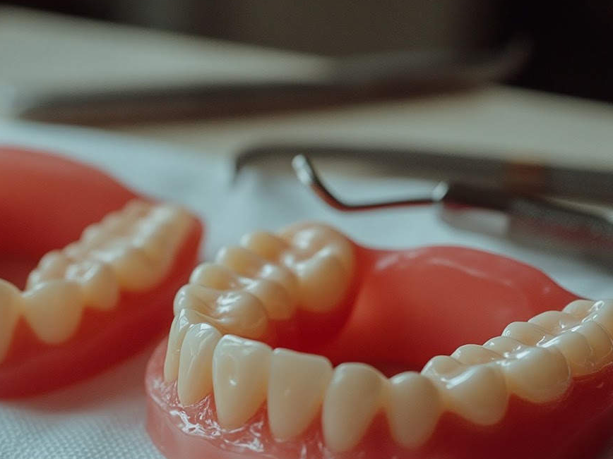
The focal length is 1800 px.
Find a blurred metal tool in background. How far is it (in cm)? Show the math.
Pixel: (277, 93)
Edge pixels: (14, 111), (525, 57)
Span in the image = sqrt((525 - 14)**2 + (111 - 57)**2) = 514 px
Real span ~ 14.0 cm
Depth = focal length * real span / span in the image = 1800 * 14.0 / 514 = 49.0 cm
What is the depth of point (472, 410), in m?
0.296
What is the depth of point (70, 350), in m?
0.340
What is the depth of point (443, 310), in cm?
33.9
